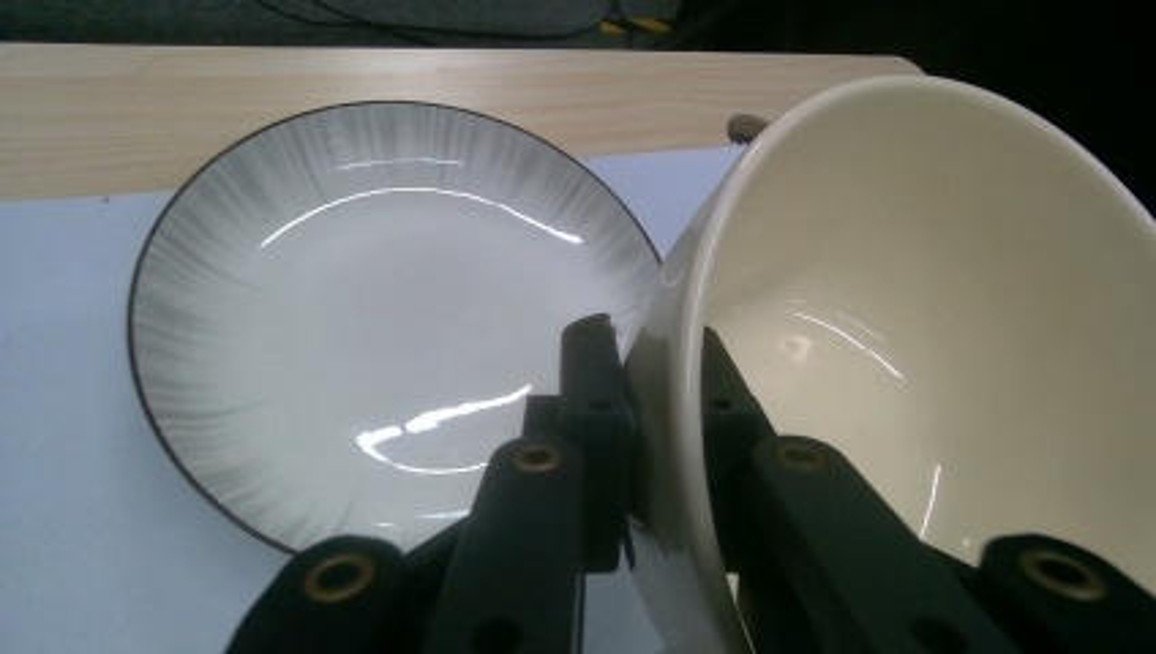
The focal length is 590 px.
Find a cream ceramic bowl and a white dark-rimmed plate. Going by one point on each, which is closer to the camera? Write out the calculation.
Cream ceramic bowl: at (931, 339), depth ~ 12.4 cm
White dark-rimmed plate: at (369, 312), depth ~ 21.6 cm
Compare the depths: 12.4 < 21.6
Closer: cream ceramic bowl
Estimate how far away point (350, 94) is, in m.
0.295
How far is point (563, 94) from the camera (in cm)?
34.6
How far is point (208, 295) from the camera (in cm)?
19.1
